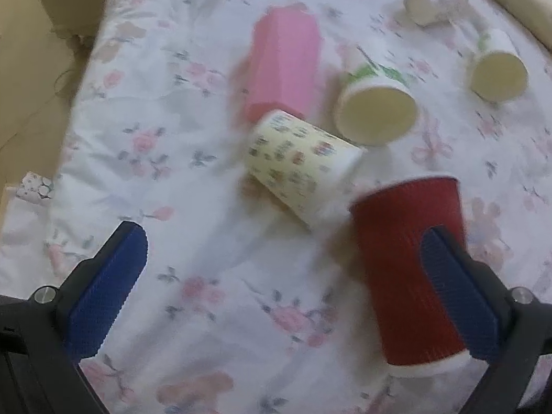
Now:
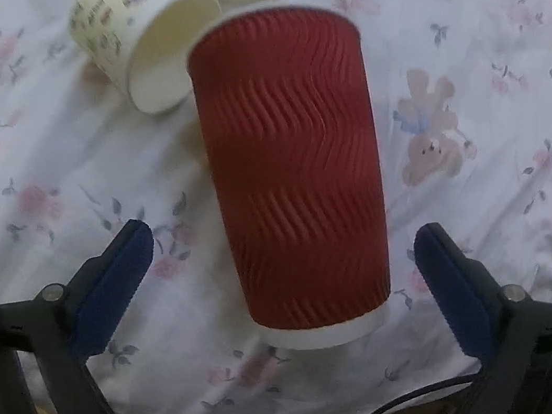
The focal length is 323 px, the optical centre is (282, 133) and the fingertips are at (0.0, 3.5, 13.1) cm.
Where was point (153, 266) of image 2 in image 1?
[306, 339]
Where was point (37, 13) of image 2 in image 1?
[176, 116]
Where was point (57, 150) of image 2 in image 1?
[218, 249]
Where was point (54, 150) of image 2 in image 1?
[215, 248]
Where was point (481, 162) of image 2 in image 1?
[515, 260]
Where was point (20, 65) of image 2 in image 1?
[163, 163]
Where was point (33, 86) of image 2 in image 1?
[181, 186]
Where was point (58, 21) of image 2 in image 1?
[203, 130]
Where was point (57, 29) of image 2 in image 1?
[203, 138]
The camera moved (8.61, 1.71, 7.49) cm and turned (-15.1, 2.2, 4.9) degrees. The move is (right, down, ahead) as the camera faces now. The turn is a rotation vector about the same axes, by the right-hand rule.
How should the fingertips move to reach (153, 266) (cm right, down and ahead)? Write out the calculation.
In image 1: (306, 339)
Lens distortion: too large to triangulate
Estimated depth ~ 15.0 cm
Right of the camera ~ -6.8 cm
Down from the camera ~ 7.0 cm
Offset = (right, down, depth) - fingertips = (-6.8, 7.0, 15.0) - (0.0, 3.5, 13.1) = (-6.8, 3.5, 1.9) cm
If I closed now, would that point be between the fingertips? no
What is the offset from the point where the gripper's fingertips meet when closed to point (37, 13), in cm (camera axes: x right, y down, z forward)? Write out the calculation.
In image 1: (176, 116)
Lens distortion: too large to triangulate
Estimated depth ~ 18.8 cm
Right of the camera ~ -19.4 cm
Down from the camera ~ -9.5 cm
Offset = (right, down, depth) - fingertips = (-19.4, -9.5, 18.8) - (0.0, 3.5, 13.1) = (-19.4, -13.0, 5.7) cm
If I closed now, would that point be between the fingertips? no
